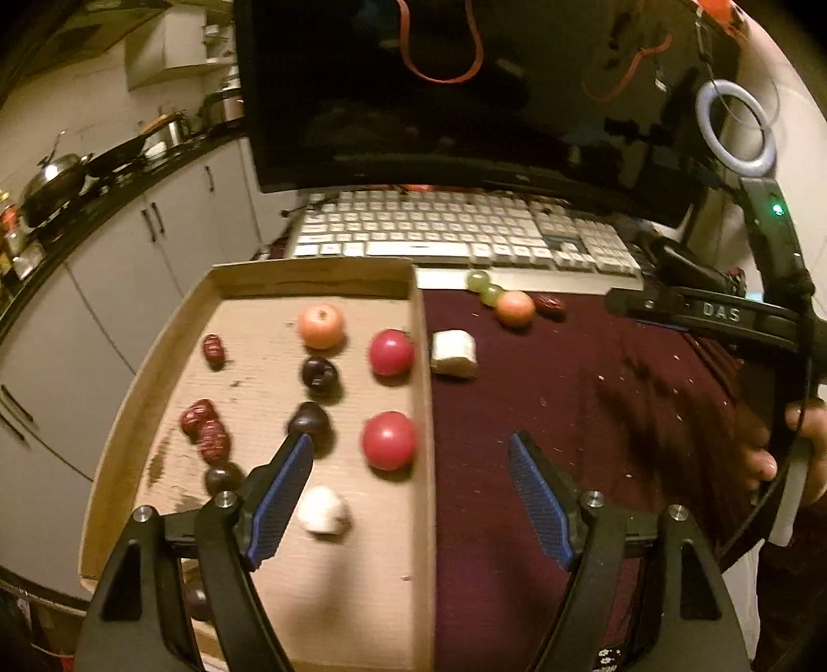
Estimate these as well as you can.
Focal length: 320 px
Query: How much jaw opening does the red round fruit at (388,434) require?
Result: 1.2 inches.
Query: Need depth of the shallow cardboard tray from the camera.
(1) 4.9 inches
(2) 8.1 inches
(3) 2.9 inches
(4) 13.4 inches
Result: 1
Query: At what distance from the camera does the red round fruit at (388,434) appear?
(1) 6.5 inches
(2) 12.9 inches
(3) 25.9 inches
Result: 1
